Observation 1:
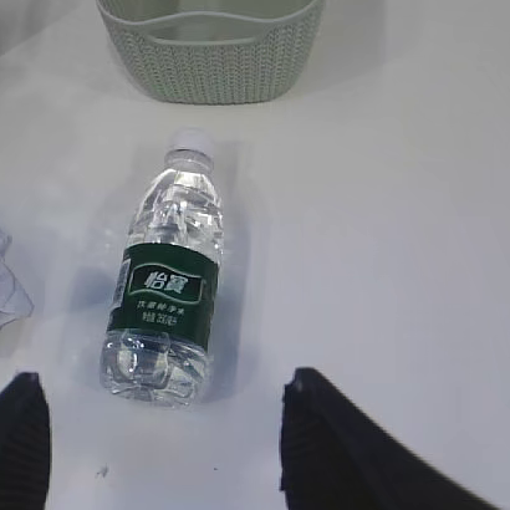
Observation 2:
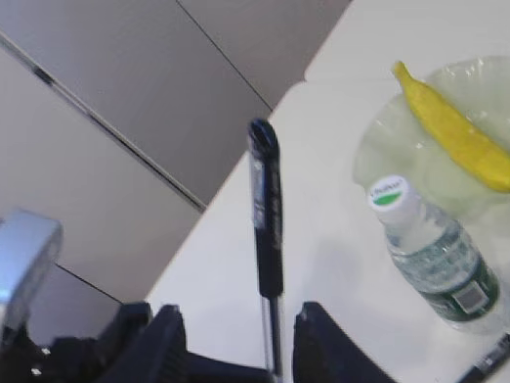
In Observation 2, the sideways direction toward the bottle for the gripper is right.
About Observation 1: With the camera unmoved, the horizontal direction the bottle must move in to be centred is right.
